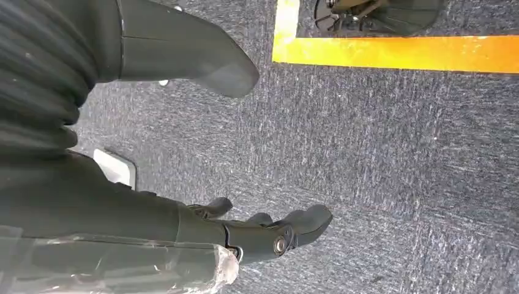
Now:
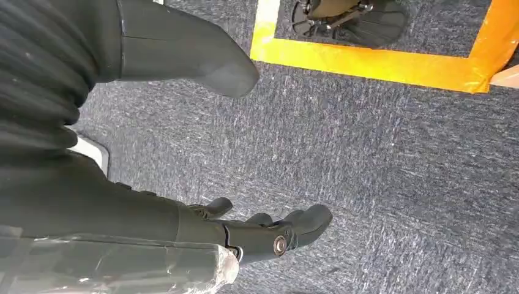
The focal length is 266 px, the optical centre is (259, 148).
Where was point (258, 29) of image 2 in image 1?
[279, 31]
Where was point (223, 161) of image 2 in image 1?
[250, 168]
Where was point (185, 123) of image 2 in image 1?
[209, 132]
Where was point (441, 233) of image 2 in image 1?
[502, 234]
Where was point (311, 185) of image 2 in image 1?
[346, 188]
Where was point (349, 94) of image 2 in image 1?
[381, 88]
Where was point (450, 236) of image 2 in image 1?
[514, 237]
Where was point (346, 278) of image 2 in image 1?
[392, 288]
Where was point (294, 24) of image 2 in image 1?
[317, 20]
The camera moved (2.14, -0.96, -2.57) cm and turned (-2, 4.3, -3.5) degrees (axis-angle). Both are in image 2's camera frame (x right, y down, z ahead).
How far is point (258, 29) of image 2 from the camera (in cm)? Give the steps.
In image 1: (279, 31)
Lens distortion: small
Without the rotation = (279, 31) rotated by (2, -4.3, 3.5) degrees = (267, 21)
Disparity in x = 267 - 258 = 9 px, too small to triangulate
Estimated depth ≈ 66.5 cm
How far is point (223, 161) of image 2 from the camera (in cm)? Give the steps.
In image 1: (250, 168)
Lens distortion: small
Without the rotation = (250, 168) rotated by (2, -4.3, 3.5) degrees = (229, 158)
Disparity in x = 229 - 223 = 6 px, too small to triangulate
Estimated depth ≈ 76.7 cm
